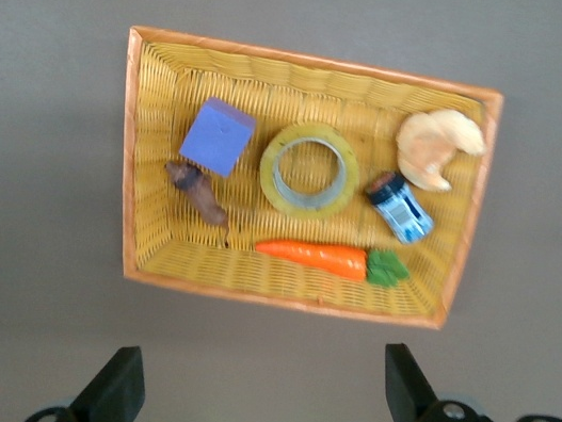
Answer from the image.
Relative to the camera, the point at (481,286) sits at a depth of 551 mm.
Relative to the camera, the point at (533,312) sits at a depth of 559 mm.
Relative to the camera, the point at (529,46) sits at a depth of 463 mm.
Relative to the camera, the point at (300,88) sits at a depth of 480 mm.
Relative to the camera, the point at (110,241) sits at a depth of 552 mm.
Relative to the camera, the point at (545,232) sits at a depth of 526 mm.
